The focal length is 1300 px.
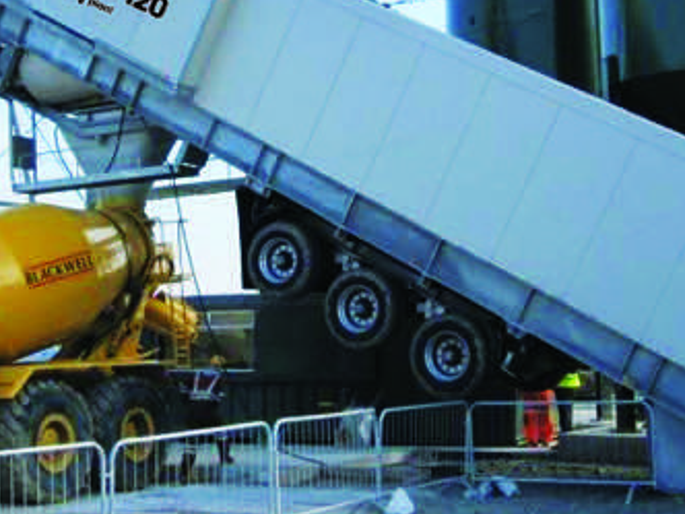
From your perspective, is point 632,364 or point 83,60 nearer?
point 632,364

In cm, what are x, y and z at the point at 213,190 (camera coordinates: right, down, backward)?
(-156, -80, -1570)

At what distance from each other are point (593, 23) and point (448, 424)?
6.76m

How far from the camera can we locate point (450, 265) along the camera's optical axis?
40.9 ft

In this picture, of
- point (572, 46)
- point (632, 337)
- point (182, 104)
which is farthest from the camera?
point (572, 46)

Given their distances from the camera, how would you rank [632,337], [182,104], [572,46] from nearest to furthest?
[632,337], [182,104], [572,46]

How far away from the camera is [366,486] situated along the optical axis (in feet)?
42.9

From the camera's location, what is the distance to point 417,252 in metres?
12.6

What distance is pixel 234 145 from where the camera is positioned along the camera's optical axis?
43.8ft

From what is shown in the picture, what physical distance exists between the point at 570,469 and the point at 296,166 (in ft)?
14.3

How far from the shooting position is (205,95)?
43.6 feet

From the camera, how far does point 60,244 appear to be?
538 inches

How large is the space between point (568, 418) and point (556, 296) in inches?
236

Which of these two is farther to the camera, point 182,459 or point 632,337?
point 182,459

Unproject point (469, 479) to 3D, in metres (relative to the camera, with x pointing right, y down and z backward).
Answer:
(1.23, 2.18, -13.34)

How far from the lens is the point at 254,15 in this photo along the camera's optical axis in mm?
13000

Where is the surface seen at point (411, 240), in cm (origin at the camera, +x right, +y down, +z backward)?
(65, -17, -1259)

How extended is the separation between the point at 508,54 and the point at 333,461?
7818mm

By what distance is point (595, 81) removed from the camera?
18.4 meters

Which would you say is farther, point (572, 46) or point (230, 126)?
point (572, 46)

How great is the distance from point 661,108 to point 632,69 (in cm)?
51

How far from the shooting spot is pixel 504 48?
1808 cm

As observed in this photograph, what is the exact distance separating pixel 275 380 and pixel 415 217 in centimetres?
527
